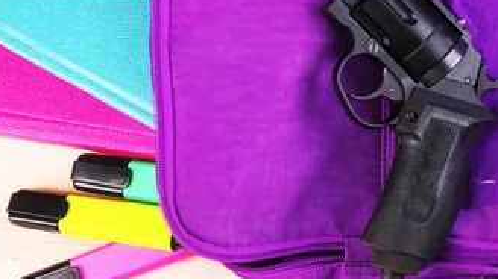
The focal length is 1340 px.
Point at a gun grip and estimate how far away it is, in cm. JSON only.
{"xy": [424, 181], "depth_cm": 75.8}
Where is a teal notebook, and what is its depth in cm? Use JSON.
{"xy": [87, 17], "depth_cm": 83.8}
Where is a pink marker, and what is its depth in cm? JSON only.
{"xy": [90, 273], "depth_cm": 87.5}
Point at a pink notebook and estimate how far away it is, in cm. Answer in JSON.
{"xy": [47, 109], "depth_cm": 85.0}
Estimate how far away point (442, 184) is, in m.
0.758
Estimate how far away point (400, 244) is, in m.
0.757
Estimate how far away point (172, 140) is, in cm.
78.1
